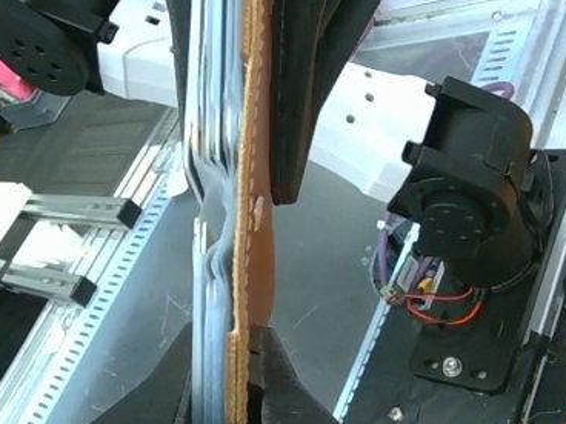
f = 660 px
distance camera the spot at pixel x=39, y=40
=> 0.376 m
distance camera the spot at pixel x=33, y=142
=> 3.337 m
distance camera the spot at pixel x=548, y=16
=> 0.615 m
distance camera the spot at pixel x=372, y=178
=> 0.397 m
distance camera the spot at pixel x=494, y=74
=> 0.606 m
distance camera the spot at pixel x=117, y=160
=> 2.699 m
